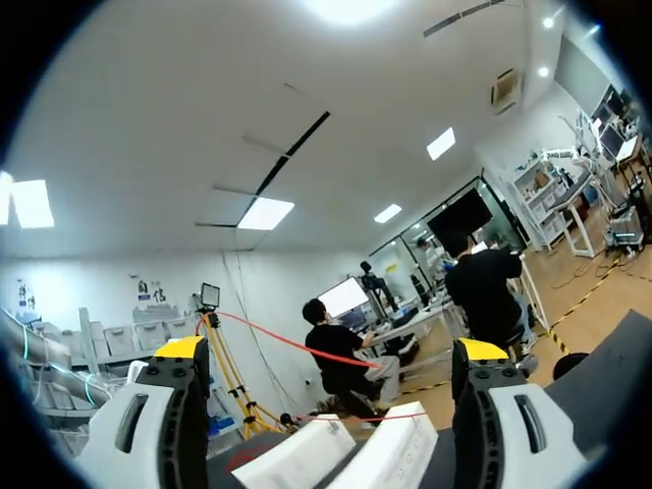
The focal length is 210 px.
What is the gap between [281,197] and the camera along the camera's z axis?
101.15 inches

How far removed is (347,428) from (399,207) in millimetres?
4427

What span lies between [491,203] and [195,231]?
247.83 inches

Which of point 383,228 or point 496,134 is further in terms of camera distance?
point 383,228

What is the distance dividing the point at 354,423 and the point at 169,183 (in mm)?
2890

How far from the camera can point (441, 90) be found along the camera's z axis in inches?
70.61

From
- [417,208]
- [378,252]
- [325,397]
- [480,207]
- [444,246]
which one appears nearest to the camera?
[444,246]

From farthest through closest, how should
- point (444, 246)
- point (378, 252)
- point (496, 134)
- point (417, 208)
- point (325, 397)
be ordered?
point (378, 252) → point (417, 208) → point (496, 134) → point (325, 397) → point (444, 246)

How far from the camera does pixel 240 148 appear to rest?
1614 mm

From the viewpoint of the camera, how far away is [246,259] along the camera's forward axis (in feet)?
10.446

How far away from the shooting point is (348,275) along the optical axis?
5097 mm

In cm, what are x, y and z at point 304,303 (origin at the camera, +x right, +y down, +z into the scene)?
(-46.4, 92.1, 355.8)

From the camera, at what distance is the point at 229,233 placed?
2.685 meters

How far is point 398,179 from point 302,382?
3585 millimetres

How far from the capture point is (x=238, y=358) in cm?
216.1

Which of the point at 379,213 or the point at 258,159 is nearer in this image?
the point at 258,159

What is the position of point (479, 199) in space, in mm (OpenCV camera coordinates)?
(1368, -459, 1609)

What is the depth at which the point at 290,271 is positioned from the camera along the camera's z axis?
3780mm

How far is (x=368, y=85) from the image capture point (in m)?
1.518

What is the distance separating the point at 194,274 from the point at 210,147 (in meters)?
1.693

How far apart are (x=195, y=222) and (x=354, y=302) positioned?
2118 mm

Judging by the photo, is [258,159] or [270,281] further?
[270,281]

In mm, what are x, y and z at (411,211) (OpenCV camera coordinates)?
(2109, -991, 5368)
